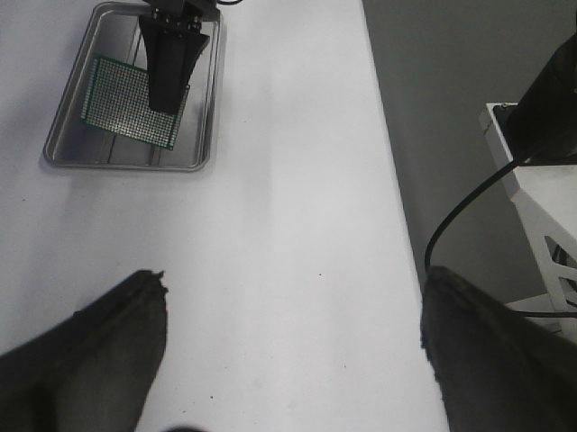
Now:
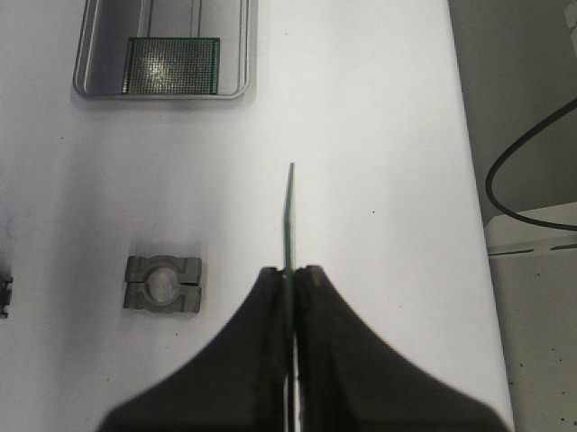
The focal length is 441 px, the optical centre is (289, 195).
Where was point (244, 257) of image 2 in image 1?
[192, 315]
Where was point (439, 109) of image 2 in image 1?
[376, 187]
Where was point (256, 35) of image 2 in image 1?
[217, 121]
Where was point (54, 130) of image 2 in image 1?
[17, 192]
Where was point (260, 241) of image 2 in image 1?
[209, 299]
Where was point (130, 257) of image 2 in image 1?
[76, 312]
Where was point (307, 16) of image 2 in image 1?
[263, 109]
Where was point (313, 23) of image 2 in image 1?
[268, 114]
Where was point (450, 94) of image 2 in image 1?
[385, 176]
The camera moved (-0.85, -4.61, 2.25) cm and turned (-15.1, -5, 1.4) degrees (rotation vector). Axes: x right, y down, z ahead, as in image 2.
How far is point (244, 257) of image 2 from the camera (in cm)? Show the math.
Match in image 1: (192, 315)
Lens distortion: small
Without the rotation = (192, 315) rotated by (15.1, 5, -1.4) degrees = (236, 197)
Parallax in y = 197 − 257 = -60 px
Pixels from centre = 197 − 195 = 2 px
Depth = (focal length × move down − pixels from centre × move ahead) / parallax = (441 × (-4.61) − 2 × 2.25) / (-60) = (-2033.01 − 4.5) / (-60) = -2037.51 / (-60) = 34.0 cm
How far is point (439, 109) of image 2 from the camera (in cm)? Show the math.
Match in image 1: (376, 187)
Lens distortion: small
Without the rotation = (376, 187) rotated by (15.1, 5, -1.4) degrees = (420, 63)
Parallax in y = 63 − 109 = -46 px
Pixels from centre = 63 − 195 = -132 px
Depth = (focal length × move down − pixels from centre × move ahead) / parallax = (441 × (-4.61) − (-132) × 2.25) / (-46) = (-2033.01 − (-297)) / (-46) = -1736.01 / (-46) = 37.7 cm
